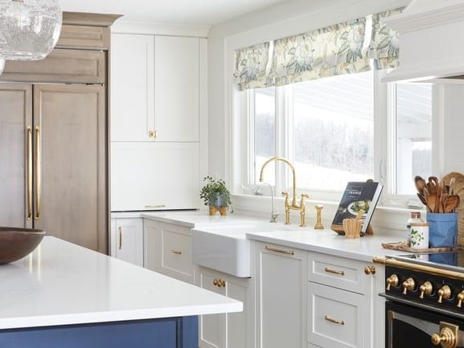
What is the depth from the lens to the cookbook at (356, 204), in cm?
467.2
